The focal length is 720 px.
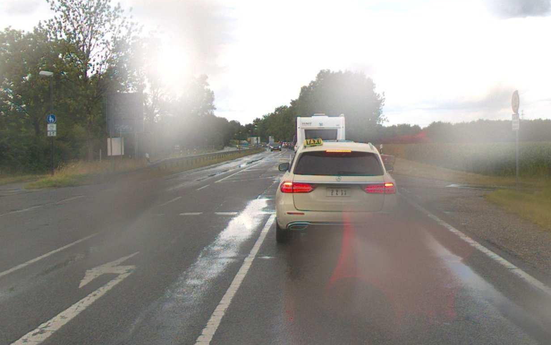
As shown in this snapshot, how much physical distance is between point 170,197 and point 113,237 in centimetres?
972

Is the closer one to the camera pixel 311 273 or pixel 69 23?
pixel 311 273

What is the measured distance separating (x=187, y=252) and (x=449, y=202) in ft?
32.5

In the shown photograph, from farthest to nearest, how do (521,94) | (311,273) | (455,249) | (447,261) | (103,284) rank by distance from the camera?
(521,94) → (455,249) → (447,261) → (311,273) → (103,284)

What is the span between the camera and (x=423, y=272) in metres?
8.36

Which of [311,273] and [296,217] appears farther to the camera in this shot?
[296,217]

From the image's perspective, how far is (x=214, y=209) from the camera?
1640cm

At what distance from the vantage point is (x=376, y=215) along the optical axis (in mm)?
9830

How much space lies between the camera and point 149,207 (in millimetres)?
17900

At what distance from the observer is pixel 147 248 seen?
1023 cm

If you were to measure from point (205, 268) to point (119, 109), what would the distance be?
4521cm

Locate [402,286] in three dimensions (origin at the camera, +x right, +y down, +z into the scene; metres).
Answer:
(1.29, 1.10, 7.35)

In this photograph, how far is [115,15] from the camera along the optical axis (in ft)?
165

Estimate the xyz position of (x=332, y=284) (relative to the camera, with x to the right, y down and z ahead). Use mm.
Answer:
(767, 1427, 9782)

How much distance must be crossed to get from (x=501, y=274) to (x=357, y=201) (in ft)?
8.23

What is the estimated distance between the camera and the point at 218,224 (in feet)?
43.1

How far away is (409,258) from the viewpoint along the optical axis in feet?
30.5

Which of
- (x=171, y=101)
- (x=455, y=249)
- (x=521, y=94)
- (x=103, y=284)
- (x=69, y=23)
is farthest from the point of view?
(x=171, y=101)

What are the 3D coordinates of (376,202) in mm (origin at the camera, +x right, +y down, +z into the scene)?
(1389, 392, 9897)

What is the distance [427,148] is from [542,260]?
5692 centimetres

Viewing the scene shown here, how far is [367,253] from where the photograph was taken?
31.6 ft

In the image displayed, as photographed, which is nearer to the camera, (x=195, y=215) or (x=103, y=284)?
(x=103, y=284)

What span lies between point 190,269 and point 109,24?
4278cm
